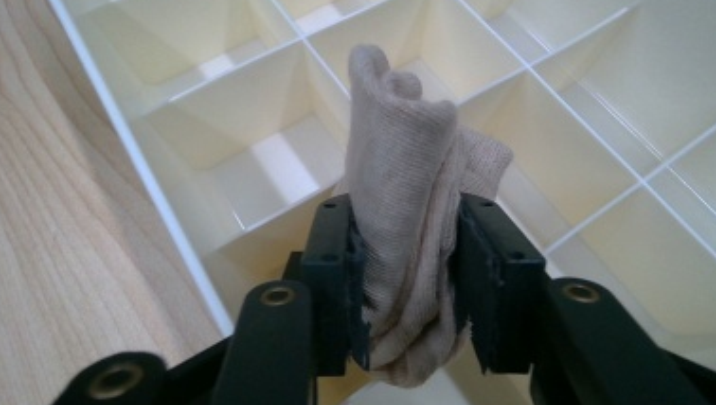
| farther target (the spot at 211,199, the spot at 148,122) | the spot at 211,199 |
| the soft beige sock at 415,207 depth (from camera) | 83mm |
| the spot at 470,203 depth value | 92mm |
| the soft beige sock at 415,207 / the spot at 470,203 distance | 16mm |
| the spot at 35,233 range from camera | 179mm |
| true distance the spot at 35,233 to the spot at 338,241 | 168mm |
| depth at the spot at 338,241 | 79mm |
